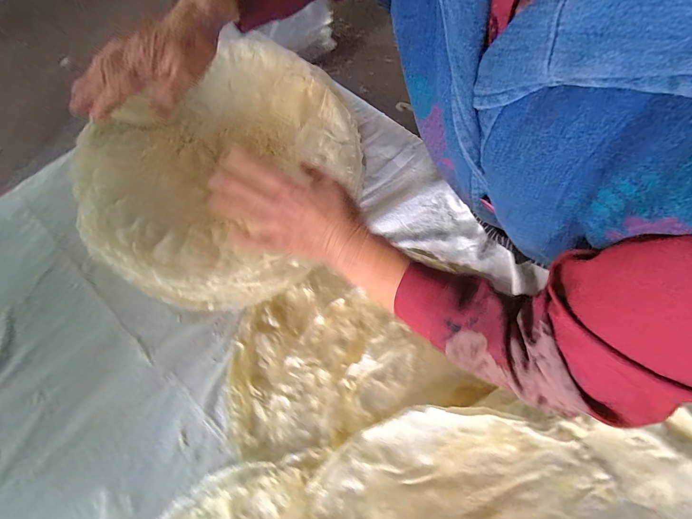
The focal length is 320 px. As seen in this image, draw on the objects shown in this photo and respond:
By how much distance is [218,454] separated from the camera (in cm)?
39.2

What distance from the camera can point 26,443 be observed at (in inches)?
15.24

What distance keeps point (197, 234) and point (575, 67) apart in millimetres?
400

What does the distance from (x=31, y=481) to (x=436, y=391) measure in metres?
0.49

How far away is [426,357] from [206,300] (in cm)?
29.6

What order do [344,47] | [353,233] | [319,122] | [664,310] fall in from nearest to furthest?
[664,310]
[353,233]
[319,122]
[344,47]

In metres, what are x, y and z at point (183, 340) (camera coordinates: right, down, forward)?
(-0.215, 0.107, 0.427)

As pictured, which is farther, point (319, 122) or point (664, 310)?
point (319, 122)

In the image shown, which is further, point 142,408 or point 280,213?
point 142,408

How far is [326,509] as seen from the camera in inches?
13.91

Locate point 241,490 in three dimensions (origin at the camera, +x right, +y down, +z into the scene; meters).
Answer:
(-0.118, 0.260, 0.362)

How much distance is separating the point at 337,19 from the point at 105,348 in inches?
57.77

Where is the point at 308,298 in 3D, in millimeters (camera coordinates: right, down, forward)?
(-52, 54, 446)

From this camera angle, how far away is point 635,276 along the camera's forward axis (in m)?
0.15

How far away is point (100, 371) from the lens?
1.374 ft

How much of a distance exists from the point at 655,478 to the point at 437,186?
1.407ft

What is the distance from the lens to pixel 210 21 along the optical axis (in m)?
0.33

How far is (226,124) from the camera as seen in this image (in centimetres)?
48.4

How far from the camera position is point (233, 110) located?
0.49 meters

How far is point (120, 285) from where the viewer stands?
1.441 ft

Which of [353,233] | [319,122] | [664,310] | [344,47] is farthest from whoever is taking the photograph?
[344,47]

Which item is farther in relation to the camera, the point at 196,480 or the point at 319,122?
the point at 319,122

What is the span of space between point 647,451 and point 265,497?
1.435ft
